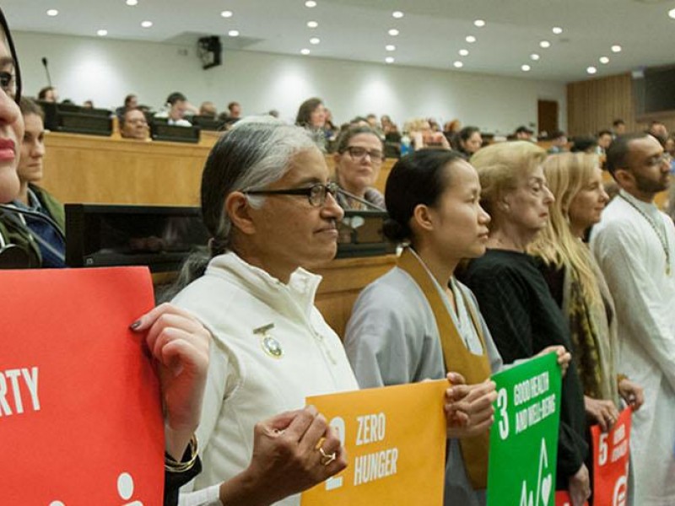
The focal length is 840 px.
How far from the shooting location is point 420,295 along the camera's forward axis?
2.18 meters

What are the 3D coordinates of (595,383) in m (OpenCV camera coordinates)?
(0.87, 0.44, 2.83)

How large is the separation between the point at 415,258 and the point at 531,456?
62 centimetres

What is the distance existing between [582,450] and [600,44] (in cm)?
1718

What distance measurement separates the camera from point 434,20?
1563 cm

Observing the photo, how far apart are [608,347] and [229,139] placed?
172 cm

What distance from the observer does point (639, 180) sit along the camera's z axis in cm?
354

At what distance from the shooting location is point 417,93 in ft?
69.1

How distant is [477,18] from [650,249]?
12.8 meters

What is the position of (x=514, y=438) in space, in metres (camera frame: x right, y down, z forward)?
(0.45, 0.47, 2.13)

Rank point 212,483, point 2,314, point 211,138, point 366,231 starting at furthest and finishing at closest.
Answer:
point 211,138 > point 366,231 > point 212,483 > point 2,314

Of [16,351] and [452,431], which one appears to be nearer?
[16,351]

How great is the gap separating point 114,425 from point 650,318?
8.91 ft

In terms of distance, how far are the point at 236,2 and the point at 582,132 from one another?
489 inches

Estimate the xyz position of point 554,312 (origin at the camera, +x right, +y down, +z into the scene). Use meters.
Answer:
(0.66, 0.18, 2.56)

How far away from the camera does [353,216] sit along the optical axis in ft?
9.27

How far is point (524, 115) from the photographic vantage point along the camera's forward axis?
74.1 feet

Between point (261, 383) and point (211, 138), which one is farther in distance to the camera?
point (211, 138)

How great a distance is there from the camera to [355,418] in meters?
1.52

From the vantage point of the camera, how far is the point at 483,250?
7.54ft

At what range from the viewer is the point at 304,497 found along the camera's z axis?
1463 millimetres

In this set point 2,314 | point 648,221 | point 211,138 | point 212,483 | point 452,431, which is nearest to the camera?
point 2,314
